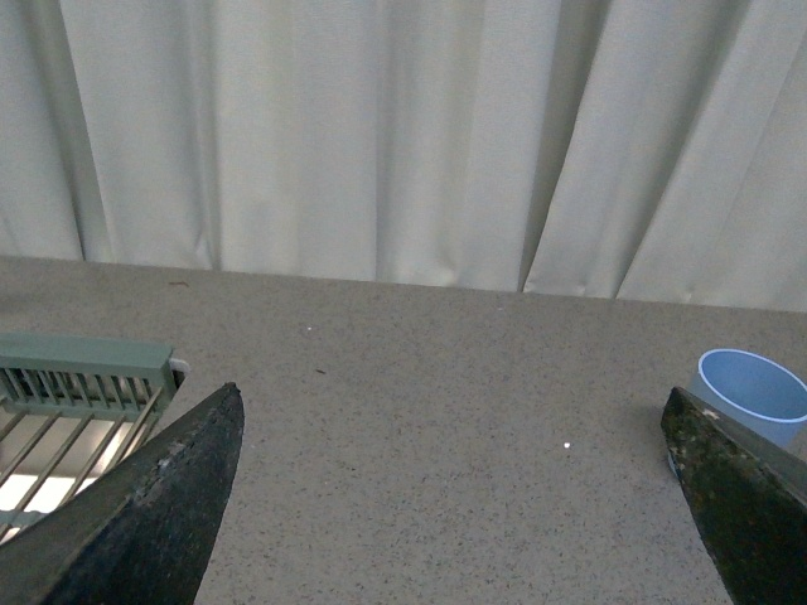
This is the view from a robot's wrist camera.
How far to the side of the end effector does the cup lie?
About 0.278 m to the right, I think.
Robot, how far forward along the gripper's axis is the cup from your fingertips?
0.257 m from the fingertips.
